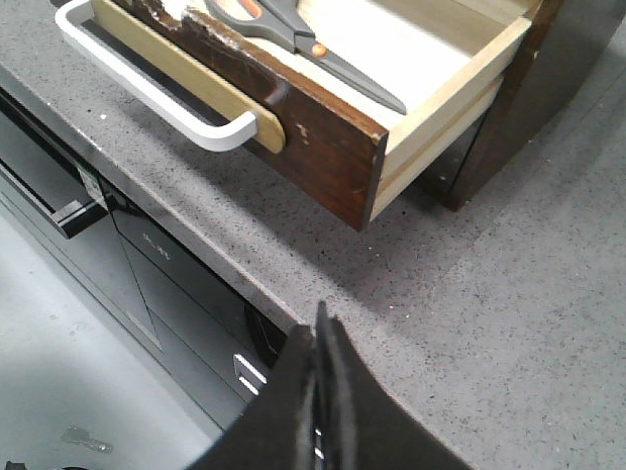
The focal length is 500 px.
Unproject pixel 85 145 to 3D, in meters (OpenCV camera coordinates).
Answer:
(-0.211, -0.083, 0.460)

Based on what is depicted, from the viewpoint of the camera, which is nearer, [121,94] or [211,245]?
[211,245]

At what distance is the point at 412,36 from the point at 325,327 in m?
0.318

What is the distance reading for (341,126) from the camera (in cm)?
22.7

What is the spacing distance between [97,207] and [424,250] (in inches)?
17.31

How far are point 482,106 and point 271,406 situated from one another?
295 millimetres

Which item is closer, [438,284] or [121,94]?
[438,284]

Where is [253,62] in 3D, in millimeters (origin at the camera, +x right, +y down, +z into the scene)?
(-29, -85, 244)

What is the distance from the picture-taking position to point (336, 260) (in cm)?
39.8

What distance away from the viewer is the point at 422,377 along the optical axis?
13.77 inches

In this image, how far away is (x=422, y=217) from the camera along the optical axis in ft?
1.409

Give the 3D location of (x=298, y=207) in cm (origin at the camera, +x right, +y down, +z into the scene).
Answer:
(-1.3, -2.3, 42.3)

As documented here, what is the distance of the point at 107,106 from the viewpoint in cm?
47.2

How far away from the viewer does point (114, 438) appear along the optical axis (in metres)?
1.148

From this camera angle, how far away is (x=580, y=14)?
0.321 meters

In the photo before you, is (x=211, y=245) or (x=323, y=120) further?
(x=211, y=245)

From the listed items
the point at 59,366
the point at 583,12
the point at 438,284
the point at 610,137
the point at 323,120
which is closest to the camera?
the point at 323,120

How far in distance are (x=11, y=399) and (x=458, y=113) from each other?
1.270 meters

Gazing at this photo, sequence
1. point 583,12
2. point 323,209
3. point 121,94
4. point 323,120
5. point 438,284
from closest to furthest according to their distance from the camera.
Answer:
1. point 323,120
2. point 583,12
3. point 438,284
4. point 323,209
5. point 121,94

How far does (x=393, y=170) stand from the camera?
25.7 cm

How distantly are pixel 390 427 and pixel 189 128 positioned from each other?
224 millimetres

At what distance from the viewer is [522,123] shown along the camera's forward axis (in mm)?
416

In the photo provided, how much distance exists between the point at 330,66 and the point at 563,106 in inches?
12.66
